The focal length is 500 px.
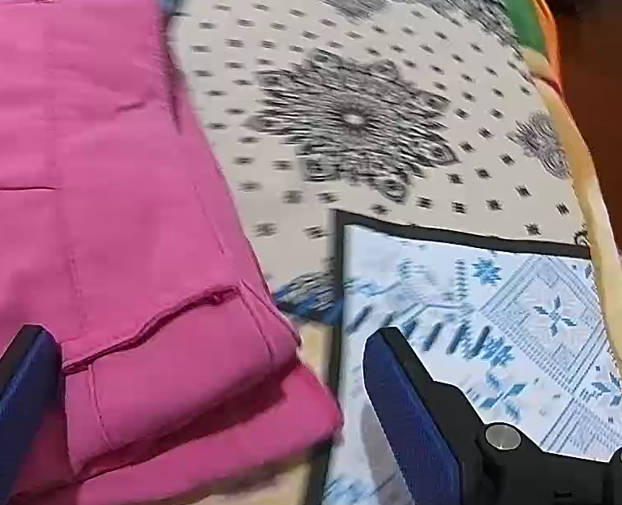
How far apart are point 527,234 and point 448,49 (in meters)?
0.136

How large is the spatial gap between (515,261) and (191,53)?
0.652ft

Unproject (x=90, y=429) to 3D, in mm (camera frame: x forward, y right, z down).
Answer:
(106, -51, 44)

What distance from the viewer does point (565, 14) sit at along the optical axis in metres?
1.310

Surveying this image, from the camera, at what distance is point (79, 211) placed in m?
0.131

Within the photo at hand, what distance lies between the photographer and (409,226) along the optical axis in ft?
0.704

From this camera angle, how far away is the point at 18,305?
0.116 m

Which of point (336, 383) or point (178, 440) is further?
point (336, 383)

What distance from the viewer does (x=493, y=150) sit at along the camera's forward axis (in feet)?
0.811

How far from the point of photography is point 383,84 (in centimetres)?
26.7

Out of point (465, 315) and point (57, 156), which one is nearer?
point (57, 156)

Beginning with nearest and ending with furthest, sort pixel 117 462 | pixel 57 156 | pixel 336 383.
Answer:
pixel 117 462 < pixel 57 156 < pixel 336 383

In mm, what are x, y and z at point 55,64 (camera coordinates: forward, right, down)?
(154, -90, -68)

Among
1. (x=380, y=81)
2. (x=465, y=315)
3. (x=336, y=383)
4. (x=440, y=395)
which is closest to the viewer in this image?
(x=440, y=395)

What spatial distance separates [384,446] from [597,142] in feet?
3.854

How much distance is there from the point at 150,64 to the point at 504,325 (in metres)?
0.172

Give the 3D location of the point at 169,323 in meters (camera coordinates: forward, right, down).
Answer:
(0.121, -0.035, 0.018)

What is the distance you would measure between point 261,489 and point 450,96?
224 millimetres

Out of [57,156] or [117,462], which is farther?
[57,156]

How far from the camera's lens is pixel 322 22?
288 millimetres

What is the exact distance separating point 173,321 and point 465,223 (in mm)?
147

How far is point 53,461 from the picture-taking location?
0.100 m

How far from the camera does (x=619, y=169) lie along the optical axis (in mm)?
1025
